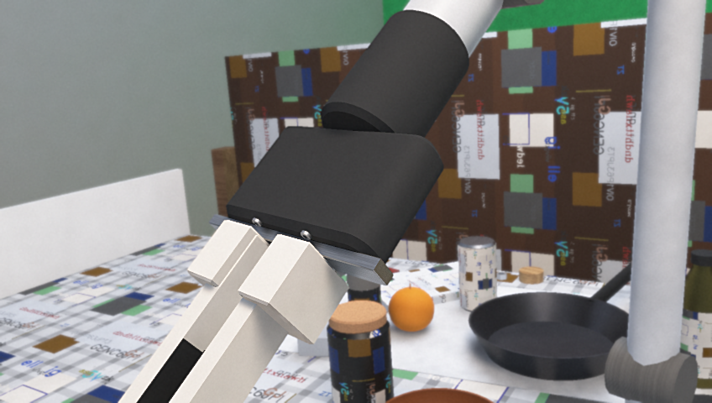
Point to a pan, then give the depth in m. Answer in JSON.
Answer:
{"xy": [552, 331], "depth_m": 0.982}

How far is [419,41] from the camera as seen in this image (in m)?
0.29

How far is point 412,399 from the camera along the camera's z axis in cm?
76.2

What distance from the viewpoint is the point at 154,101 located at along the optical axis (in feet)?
13.13

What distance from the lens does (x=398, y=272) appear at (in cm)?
129.9

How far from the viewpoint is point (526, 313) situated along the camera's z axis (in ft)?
3.37

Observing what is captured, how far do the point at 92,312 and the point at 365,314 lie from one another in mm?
709

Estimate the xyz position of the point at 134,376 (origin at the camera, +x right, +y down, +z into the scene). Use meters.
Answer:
(-0.334, 0.265, 0.940)

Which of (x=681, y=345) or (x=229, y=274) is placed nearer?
(x=229, y=274)

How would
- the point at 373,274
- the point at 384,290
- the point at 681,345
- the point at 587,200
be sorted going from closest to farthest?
the point at 373,274, the point at 681,345, the point at 384,290, the point at 587,200

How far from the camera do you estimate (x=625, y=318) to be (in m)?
0.93

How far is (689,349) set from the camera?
2.608 feet

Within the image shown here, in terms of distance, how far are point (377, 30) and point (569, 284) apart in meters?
4.34

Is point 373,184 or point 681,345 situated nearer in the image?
point 373,184

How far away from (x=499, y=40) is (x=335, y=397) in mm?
982

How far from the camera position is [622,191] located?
1.37 metres

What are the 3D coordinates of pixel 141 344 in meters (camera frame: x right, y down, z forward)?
(-0.363, 0.242, 1.052)

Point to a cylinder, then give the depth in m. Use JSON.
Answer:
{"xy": [531, 275], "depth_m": 1.198}

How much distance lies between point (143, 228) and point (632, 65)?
1242mm
